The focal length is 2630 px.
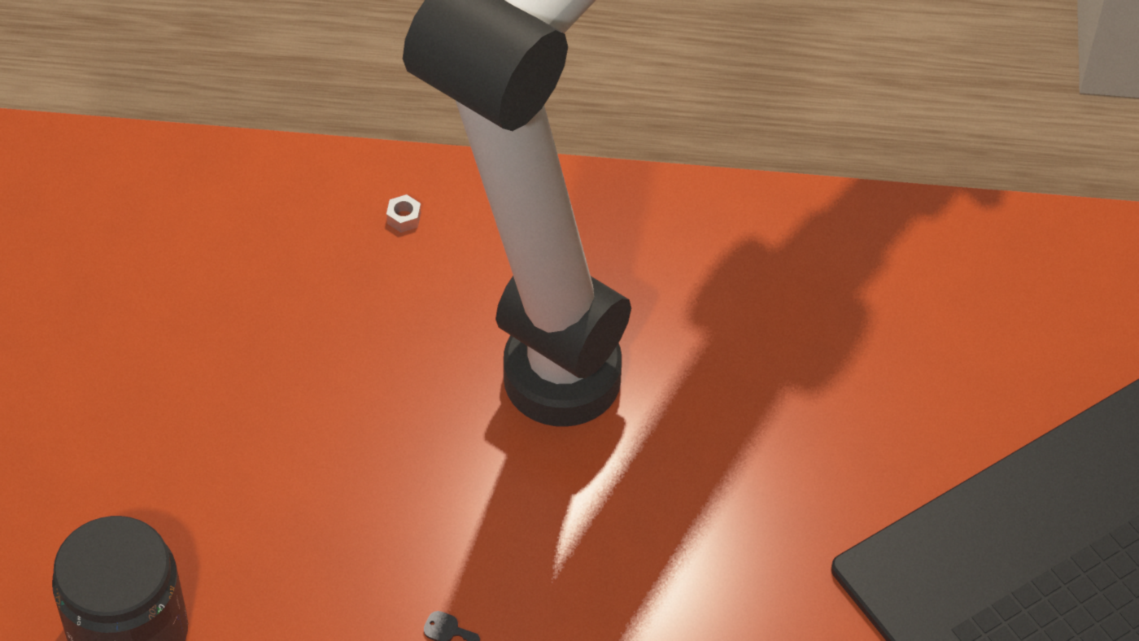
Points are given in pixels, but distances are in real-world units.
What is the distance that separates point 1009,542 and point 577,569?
1.076 ft

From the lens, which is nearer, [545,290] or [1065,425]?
[545,290]

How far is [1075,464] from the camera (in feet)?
6.674

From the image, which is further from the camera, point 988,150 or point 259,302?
point 988,150

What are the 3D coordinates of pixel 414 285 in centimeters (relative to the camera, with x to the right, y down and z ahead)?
(-12.6, -2.9, 213.9)

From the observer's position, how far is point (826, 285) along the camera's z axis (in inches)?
84.43

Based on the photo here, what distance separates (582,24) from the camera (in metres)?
3.288

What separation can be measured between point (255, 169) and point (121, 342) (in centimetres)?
20.1

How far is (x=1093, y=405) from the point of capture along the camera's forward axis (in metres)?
2.067

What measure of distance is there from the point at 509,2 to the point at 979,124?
164.3 cm

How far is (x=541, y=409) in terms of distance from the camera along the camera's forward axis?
80.44 inches

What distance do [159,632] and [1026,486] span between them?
667 mm

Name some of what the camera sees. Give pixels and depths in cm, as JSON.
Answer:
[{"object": "jar", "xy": [118, 584], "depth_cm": 185.9}, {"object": "nut", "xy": [402, 206], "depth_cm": 217.7}]

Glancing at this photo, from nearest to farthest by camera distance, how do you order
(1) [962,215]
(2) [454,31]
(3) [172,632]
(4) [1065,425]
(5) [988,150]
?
1. (2) [454,31]
2. (3) [172,632]
3. (4) [1065,425]
4. (1) [962,215]
5. (5) [988,150]

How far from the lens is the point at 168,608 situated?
1.881 metres

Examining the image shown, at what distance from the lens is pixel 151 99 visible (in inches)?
126.33

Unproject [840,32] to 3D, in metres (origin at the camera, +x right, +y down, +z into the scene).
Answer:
(0.339, -0.359, 3.286)

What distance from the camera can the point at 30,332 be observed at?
210.7cm
